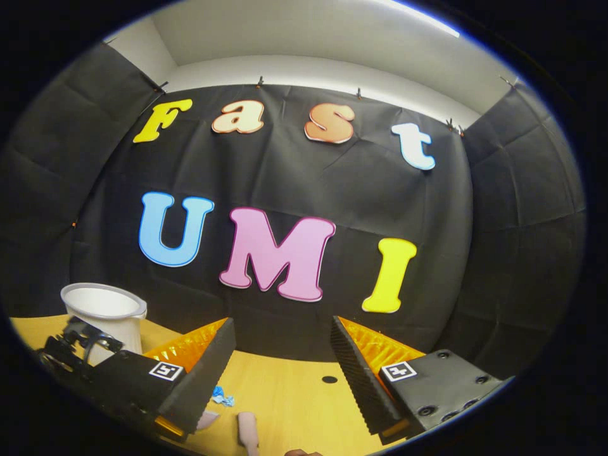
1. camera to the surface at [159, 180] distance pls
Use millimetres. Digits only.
611
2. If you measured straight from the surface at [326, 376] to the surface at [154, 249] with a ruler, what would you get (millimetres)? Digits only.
806
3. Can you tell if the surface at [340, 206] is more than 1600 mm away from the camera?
no
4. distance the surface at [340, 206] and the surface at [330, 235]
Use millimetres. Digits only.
112
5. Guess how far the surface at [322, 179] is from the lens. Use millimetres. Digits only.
656
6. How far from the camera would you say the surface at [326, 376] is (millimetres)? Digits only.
515
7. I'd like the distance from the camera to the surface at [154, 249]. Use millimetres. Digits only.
584
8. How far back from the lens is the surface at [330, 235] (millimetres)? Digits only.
626
